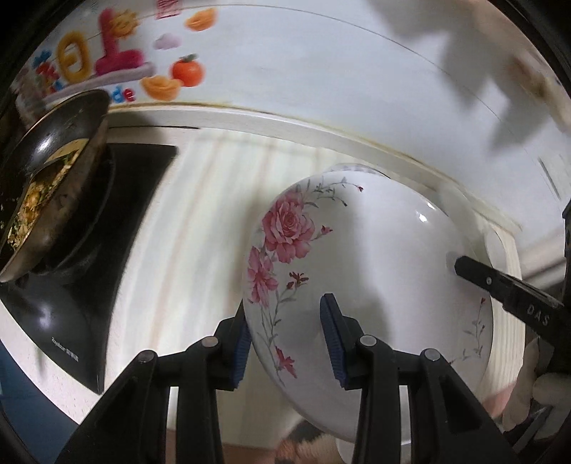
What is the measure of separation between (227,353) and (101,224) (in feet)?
1.117

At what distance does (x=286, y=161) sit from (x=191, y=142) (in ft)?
0.628

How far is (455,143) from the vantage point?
31.9 centimetres

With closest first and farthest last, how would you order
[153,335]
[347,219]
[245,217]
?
[347,219]
[153,335]
[245,217]

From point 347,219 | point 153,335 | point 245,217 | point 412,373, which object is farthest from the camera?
point 245,217

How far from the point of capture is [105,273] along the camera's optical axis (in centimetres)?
24.6

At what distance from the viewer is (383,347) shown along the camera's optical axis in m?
0.070

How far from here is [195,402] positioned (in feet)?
0.152

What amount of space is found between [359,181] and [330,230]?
5.3 cm

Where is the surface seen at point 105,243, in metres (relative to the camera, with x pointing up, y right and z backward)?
(0.001, -0.292, -0.256)

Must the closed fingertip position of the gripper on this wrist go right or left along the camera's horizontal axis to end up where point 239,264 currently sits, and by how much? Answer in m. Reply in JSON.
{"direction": "left", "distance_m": 0.069}

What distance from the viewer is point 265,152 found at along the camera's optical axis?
380mm

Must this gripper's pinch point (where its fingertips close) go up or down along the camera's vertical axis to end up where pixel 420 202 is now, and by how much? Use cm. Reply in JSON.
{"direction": "up", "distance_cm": 7.7}

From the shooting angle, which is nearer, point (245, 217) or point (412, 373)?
point (412, 373)

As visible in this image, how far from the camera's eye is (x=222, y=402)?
0.225 m

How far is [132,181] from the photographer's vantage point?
0.307m

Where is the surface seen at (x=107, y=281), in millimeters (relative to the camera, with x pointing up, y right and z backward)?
(-56, -273, -243)

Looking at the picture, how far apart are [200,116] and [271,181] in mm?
204

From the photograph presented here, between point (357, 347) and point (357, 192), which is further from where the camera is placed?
point (357, 192)

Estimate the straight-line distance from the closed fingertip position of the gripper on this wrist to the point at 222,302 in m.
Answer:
0.177

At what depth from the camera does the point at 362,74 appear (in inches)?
10.01

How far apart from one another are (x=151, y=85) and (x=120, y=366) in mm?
491

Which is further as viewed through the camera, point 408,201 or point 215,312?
point 215,312

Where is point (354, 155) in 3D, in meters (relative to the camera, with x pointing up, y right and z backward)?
(0.184, 0.136, -0.413)

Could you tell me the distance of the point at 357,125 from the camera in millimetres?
355

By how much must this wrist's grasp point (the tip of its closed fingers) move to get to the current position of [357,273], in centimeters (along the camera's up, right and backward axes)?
(1.0, 5.7, -4.5)

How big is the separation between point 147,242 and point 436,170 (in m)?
0.600
